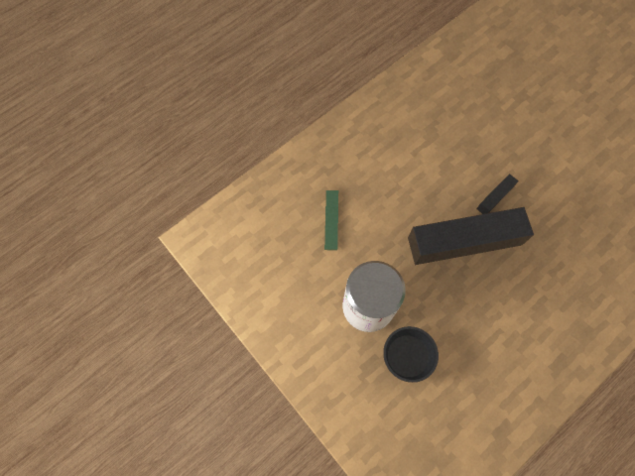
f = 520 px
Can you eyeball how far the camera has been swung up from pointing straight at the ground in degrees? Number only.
20
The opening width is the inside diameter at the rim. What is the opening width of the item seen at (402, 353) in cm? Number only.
6.7
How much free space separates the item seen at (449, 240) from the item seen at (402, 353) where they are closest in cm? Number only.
9.7
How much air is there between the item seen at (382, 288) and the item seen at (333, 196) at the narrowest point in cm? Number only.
5.9
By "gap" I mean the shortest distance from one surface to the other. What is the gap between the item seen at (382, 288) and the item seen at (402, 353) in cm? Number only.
1.4
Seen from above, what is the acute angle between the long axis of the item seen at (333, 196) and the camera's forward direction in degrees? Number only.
2
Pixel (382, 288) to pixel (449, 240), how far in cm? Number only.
14.8
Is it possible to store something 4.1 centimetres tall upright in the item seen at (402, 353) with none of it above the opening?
no
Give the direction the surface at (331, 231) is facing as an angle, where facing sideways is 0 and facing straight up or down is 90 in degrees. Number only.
90
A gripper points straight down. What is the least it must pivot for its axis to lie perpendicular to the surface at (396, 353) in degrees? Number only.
0
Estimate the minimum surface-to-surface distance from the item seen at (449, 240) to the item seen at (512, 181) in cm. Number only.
1.2
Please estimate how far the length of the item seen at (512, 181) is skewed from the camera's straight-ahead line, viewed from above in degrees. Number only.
46
